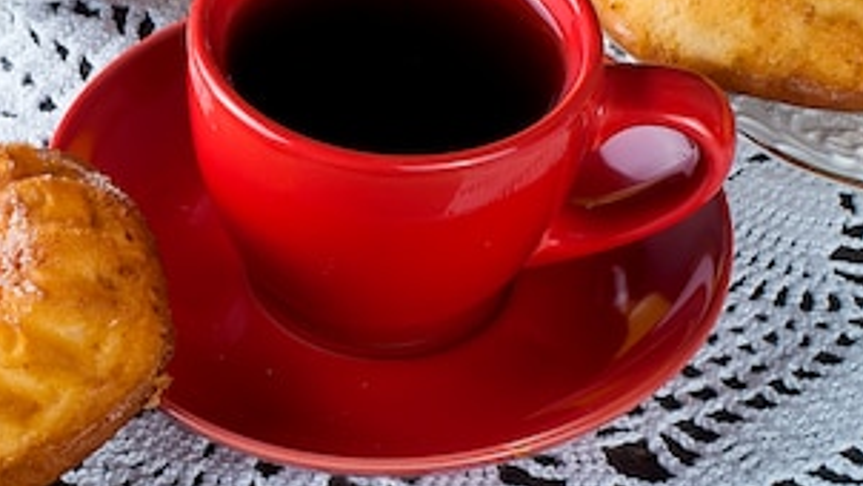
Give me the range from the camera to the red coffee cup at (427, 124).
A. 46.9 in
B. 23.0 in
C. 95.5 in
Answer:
B
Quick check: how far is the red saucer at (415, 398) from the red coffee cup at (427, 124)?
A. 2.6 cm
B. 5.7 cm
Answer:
B
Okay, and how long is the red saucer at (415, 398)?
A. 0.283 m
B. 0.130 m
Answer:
B
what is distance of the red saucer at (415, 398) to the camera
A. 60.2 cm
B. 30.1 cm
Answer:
A
